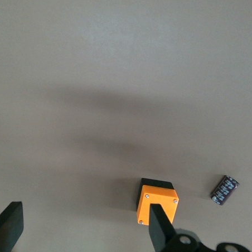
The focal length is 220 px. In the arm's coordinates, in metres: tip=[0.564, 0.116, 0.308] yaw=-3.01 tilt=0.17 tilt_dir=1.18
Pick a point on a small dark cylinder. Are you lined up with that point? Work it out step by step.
Small dark cylinder: pixel (224, 189)
Going straight down, the gripper lands at: (108, 120)
Gap right in the picture ≈ 0.253 m
Gap up in the picture ≈ -0.147 m
Picture right, in the arm's axes = (cos(yaw), sin(yaw)) = (cos(-3.01), sin(-3.01)) = (-0.991, -0.131)
Picture up, in the arm's axes = (-sin(yaw), cos(yaw)) = (0.131, -0.991)
Move = gap right × picture right + gap up × picture up = 0.253 × (-0.991, -0.131) + (-0.147) × (0.131, -0.991) = (-0.270, 0.113) m
Target = tip + move = (0.564, 0.116) + (-0.270, 0.113) = (0.294, 0.229) m
Distance to move = √((-0.270)² + 0.113²) = 0.293 m
Lined up (within 0.02 m)? 0.293 ≥ 0.02, so no
